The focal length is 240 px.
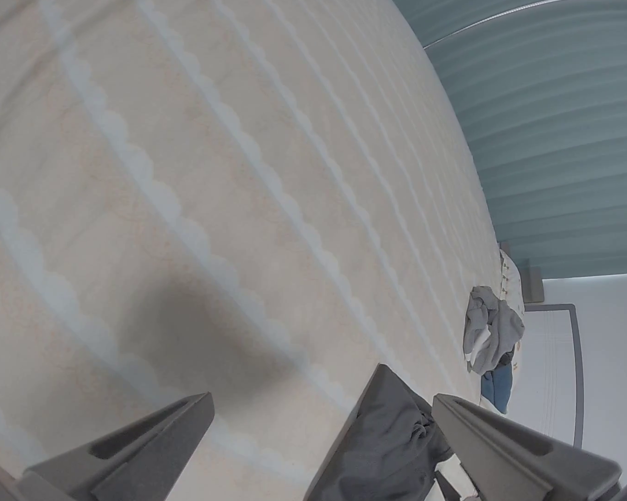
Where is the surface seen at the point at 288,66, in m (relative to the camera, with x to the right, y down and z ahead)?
(-0.027, -0.193, 0.219)

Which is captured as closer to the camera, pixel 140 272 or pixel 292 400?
pixel 140 272

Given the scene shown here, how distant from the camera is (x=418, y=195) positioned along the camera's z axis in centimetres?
37.7

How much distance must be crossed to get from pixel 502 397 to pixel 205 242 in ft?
2.915

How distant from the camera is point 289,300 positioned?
0.584 ft

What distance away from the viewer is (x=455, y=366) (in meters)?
0.409

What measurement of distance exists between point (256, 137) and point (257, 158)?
0.019m

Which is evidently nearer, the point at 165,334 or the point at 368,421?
the point at 165,334

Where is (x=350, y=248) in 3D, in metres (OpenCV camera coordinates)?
(0.037, -0.002, 0.235)

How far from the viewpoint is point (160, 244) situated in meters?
0.124

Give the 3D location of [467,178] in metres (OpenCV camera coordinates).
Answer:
(0.537, -0.268, 0.746)

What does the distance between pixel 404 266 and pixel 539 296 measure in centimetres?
164.0

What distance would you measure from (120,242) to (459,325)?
55.7 centimetres

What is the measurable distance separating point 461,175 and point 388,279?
626 millimetres

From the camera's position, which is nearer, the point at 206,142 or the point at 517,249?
the point at 206,142

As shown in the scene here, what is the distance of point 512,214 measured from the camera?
49.66 inches

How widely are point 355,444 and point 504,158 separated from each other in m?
1.598

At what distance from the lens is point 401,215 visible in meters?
0.321

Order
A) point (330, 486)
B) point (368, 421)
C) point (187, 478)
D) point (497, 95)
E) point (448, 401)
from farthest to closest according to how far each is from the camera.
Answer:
point (497, 95) → point (368, 421) → point (330, 486) → point (187, 478) → point (448, 401)

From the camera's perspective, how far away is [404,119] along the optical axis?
0.404 m

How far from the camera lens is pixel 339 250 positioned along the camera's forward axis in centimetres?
22.3

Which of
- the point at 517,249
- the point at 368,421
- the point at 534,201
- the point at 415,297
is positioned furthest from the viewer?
the point at 517,249

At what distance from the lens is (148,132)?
0.126m
